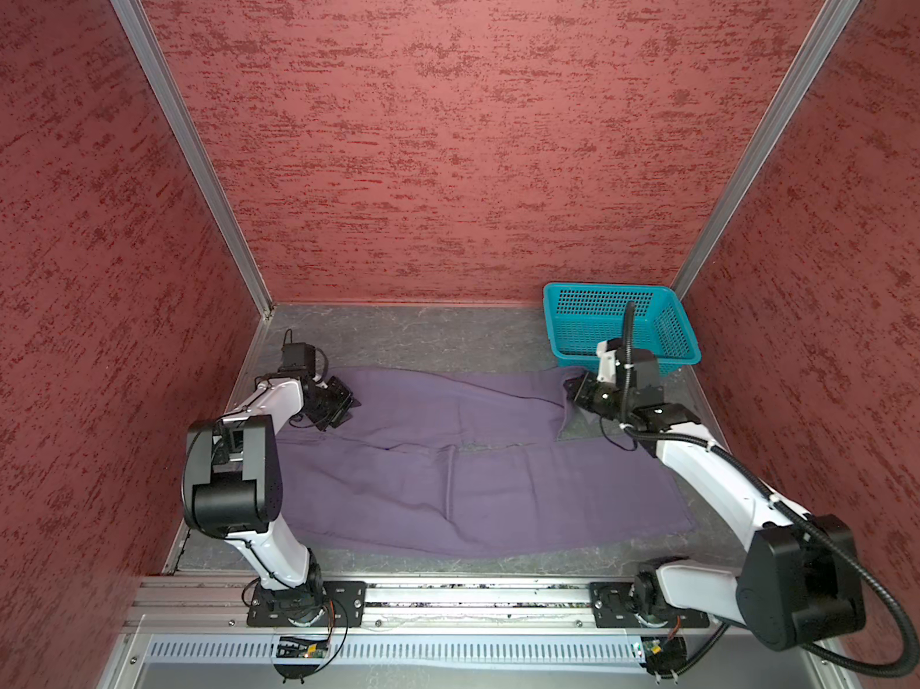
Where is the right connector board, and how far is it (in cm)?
(665, 657), 74.5 cm
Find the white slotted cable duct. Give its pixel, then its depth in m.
(157, 649), 0.715 m
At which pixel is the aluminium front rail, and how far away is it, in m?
(161, 604), 0.764 m
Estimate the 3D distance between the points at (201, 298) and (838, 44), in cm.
133.2
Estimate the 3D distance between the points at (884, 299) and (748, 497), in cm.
45.8
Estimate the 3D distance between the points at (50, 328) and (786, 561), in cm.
94.1
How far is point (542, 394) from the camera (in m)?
1.028
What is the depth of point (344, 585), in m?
0.769
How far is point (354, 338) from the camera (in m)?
1.167
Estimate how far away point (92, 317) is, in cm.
66.2
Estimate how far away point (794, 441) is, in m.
0.826
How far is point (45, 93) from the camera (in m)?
0.589
